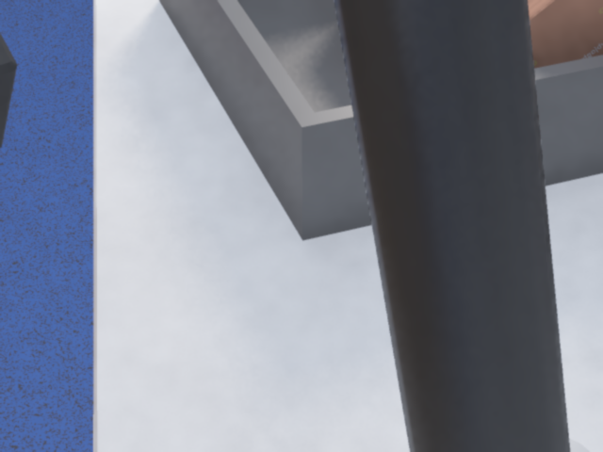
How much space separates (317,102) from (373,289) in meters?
0.18

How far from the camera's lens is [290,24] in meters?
0.99

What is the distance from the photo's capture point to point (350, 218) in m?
0.81

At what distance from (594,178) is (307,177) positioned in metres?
0.18

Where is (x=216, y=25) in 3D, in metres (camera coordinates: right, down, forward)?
(-0.052, -0.123, 0.887)

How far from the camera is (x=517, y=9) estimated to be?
0.36 m

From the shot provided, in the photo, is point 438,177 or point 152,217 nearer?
point 438,177

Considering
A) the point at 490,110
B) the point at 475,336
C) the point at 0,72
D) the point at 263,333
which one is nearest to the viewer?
the point at 490,110

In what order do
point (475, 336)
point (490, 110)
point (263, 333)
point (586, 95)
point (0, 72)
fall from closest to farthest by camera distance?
point (490, 110) < point (475, 336) < point (0, 72) < point (263, 333) < point (586, 95)

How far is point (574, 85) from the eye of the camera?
31.77 inches

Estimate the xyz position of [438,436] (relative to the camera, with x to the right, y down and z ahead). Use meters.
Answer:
(0.040, 0.062, 0.423)

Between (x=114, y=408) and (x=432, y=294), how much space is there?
0.34 metres

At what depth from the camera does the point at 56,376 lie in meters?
2.08

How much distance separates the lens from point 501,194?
1.245 feet

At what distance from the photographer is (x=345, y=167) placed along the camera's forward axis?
78.4 centimetres

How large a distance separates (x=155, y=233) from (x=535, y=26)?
0.800ft

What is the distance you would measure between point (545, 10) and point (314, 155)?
0.529 feet

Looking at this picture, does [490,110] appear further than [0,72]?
No

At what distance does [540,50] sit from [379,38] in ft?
1.60

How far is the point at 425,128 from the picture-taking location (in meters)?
0.37

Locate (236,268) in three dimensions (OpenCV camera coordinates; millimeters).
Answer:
(-35, 23, 784)

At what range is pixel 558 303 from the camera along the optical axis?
75.9 cm
